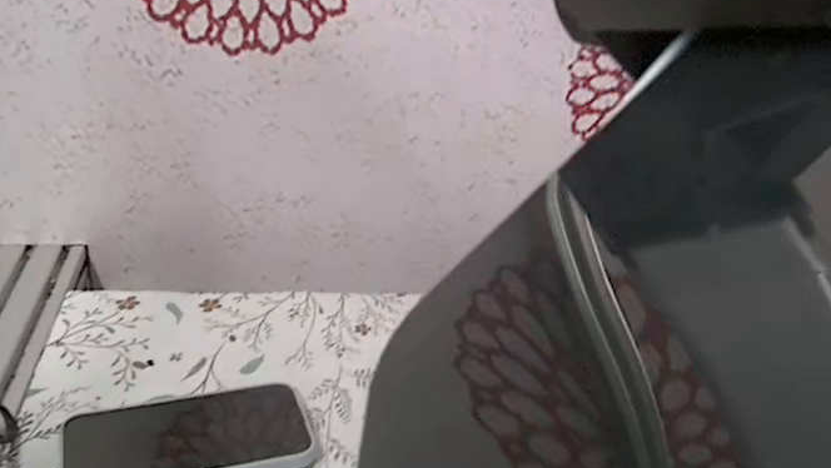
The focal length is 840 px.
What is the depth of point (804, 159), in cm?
7.6
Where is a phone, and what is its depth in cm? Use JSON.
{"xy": [170, 446], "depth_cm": 50.7}
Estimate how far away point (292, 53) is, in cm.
67.5
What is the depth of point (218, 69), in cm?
67.3
